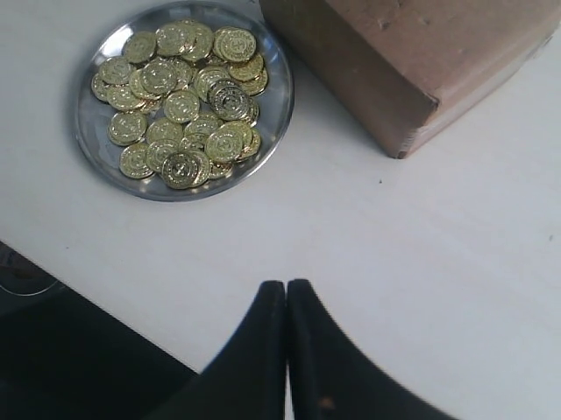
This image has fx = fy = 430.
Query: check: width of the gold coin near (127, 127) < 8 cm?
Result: yes
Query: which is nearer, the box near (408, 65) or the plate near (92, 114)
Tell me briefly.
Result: the box
